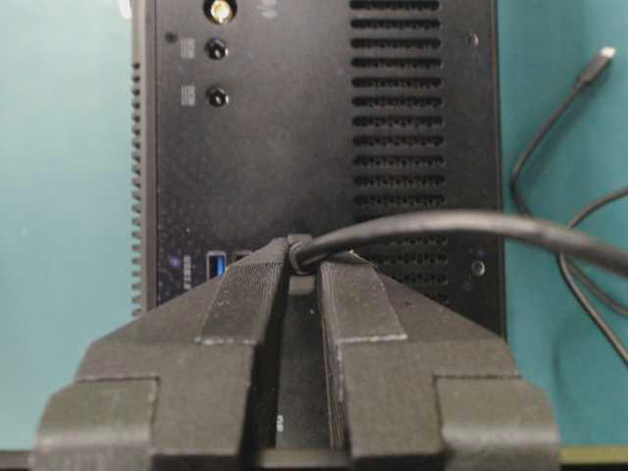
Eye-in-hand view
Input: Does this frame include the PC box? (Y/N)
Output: Y
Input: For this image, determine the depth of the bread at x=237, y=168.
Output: I can't spot any bread.
